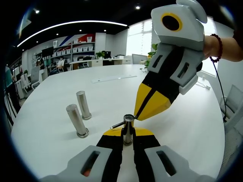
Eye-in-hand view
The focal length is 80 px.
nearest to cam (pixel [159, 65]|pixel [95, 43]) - pixel [159, 65]
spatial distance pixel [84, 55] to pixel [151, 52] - 502.9cm
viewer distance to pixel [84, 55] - 431.3cm
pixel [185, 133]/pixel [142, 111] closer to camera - pixel [142, 111]
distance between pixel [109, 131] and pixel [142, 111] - 4.8cm
